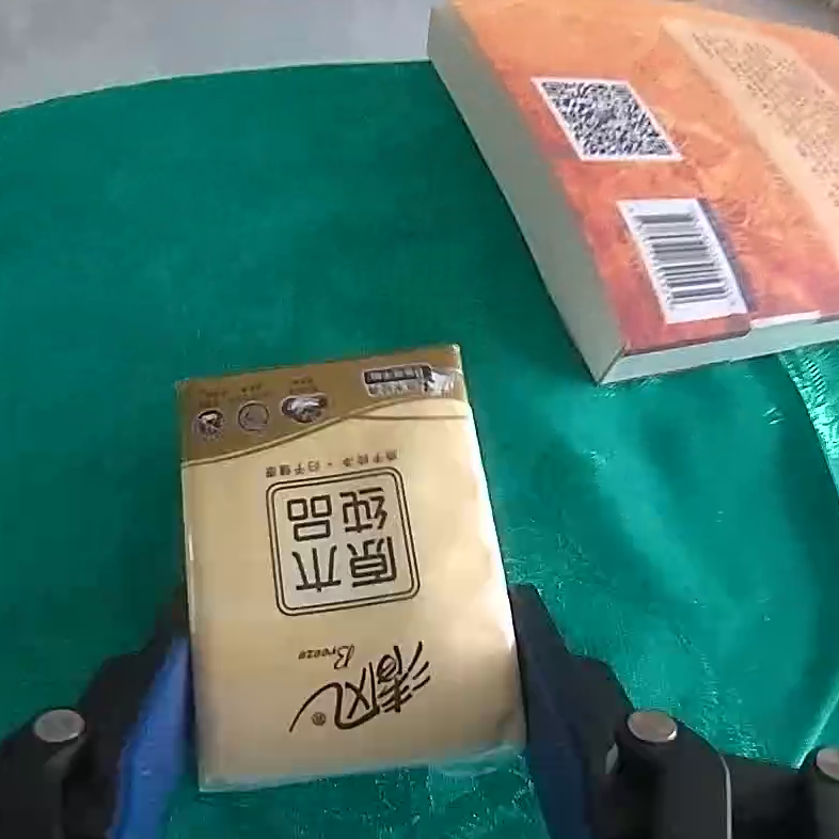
(1) If you trim the photo inward from its left edge, which gets cut off first, the orange book or the golden tissue pack?
Solution: the golden tissue pack
(2) Facing the same way as the lens, would the orange book be off to your left or right?
Solution: right
